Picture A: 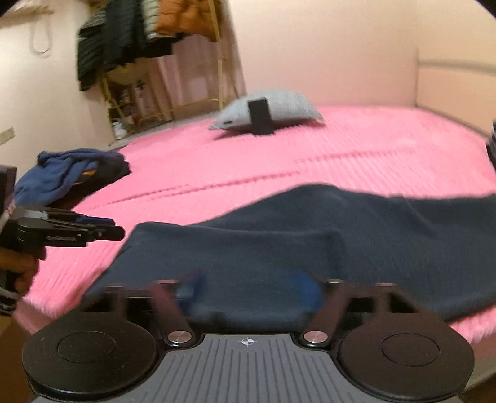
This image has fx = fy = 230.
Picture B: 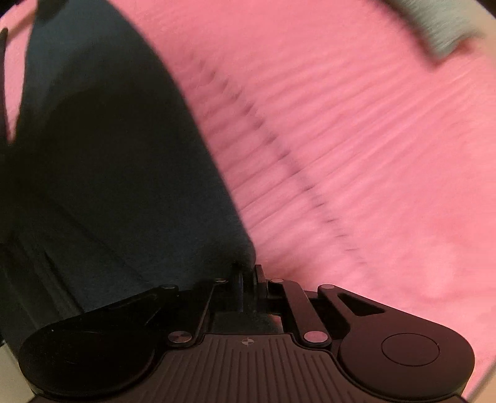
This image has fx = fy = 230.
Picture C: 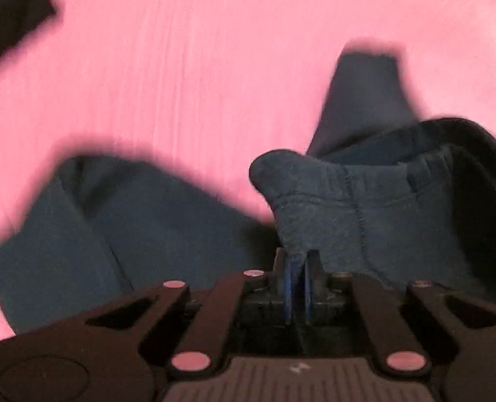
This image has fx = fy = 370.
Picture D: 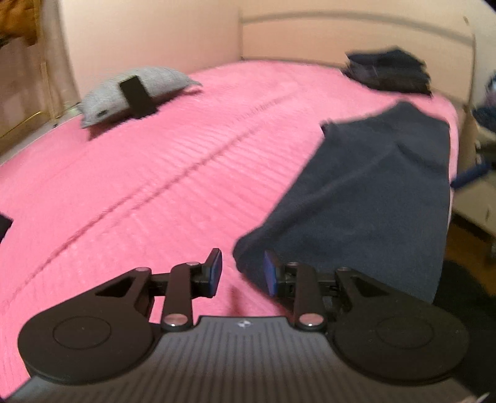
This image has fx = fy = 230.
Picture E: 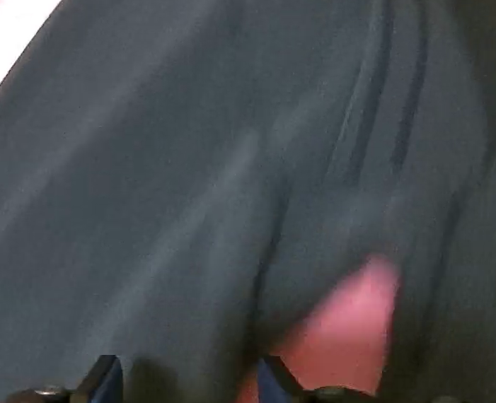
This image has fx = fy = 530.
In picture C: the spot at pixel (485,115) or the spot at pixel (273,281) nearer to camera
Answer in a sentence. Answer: In the depth comparison of the spot at pixel (485,115) and the spot at pixel (273,281), the closer one is the spot at pixel (273,281).
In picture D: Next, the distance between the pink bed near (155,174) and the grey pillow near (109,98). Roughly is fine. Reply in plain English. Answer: Straight-line distance, the pink bed near (155,174) to the grey pillow near (109,98): 0.43 metres.
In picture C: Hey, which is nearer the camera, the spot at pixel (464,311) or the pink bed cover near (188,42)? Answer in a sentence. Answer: Comparing how far the spot at pixel (464,311) and the pink bed cover near (188,42) are from the camera, the nearer is the spot at pixel (464,311).
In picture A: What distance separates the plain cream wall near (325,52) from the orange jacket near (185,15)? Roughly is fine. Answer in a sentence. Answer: The distance from the plain cream wall near (325,52) to the orange jacket near (185,15) is 0.94 metres.
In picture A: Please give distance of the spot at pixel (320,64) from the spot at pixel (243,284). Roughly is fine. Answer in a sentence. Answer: Going straight from the spot at pixel (320,64) to the spot at pixel (243,284) covers 1.49 metres.
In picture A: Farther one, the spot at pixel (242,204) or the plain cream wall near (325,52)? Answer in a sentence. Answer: Between the spot at pixel (242,204) and the plain cream wall near (325,52), the one lying at greater depth is the plain cream wall near (325,52).
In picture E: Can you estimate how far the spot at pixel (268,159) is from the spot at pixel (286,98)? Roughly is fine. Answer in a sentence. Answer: Taking depth into account, the spot at pixel (286,98) and the spot at pixel (268,159) are 0.03 metres apart.
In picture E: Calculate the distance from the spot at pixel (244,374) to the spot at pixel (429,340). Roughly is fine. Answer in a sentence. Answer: The Euclidean distance from the spot at pixel (244,374) to the spot at pixel (429,340) measures 0.07 metres.
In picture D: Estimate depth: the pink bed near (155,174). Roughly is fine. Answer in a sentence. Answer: The photo places the pink bed near (155,174) at a depth of 0.36 metres.
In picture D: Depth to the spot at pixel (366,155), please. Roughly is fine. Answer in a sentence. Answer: The photo places the spot at pixel (366,155) at a depth of 0.29 metres.
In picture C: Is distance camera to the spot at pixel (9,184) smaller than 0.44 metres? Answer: Yes
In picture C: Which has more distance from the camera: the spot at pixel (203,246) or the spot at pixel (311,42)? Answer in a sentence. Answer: Given the spot at pixel (311,42) and the spot at pixel (203,246), the farther one from the lens is the spot at pixel (311,42).
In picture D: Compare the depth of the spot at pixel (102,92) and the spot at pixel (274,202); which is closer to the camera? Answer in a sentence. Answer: Between the spot at pixel (102,92) and the spot at pixel (274,202), the lens is nearest to the spot at pixel (274,202).
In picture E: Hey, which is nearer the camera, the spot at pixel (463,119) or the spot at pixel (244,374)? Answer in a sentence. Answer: In the comparison between the spot at pixel (463,119) and the spot at pixel (244,374), the closer to the camera is the spot at pixel (244,374).
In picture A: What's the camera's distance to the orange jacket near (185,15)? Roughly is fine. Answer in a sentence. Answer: Measured from the camera, the orange jacket near (185,15) is 1.07 metres away.
